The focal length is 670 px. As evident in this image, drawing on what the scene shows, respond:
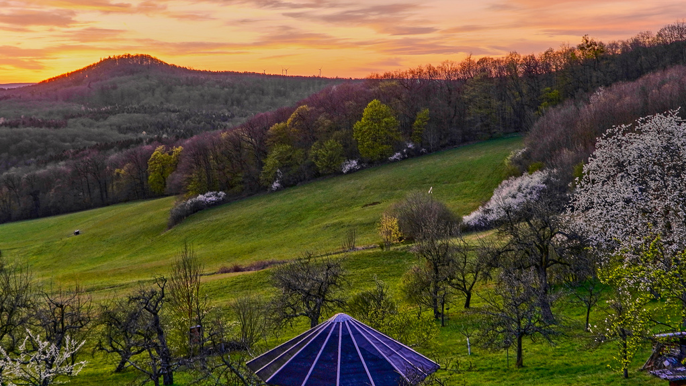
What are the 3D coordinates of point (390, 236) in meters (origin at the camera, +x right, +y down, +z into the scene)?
(4.51, 4.16, 66.70)

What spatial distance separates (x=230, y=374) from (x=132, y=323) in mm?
16205

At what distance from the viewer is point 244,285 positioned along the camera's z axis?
5967cm

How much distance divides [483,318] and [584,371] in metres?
10.8

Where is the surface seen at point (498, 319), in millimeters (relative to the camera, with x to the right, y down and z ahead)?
(7984, 6501, 36252)

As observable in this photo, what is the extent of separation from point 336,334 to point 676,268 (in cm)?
922

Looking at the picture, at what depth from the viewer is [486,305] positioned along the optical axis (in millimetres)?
47743

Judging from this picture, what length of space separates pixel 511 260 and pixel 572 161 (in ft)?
110

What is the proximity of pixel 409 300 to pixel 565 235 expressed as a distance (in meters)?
11.4

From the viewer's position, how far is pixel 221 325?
42395 millimetres

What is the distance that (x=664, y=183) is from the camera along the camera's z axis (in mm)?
46006

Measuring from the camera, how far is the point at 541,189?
69740 mm

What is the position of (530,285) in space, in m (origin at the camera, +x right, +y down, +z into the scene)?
(10.23, 5.01, 38.47)

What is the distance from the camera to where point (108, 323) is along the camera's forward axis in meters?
44.2

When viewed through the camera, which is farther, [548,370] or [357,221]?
[357,221]

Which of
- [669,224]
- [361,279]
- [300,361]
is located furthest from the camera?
[361,279]

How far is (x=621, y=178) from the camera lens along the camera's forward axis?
48.5 metres

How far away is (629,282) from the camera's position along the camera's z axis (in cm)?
2672

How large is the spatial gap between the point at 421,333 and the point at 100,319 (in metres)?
23.2

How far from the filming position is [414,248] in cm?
5308

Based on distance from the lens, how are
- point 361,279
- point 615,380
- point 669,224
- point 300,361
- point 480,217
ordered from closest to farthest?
point 300,361
point 615,380
point 669,224
point 361,279
point 480,217

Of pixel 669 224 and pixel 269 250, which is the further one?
pixel 269 250

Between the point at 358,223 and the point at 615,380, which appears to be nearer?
the point at 615,380
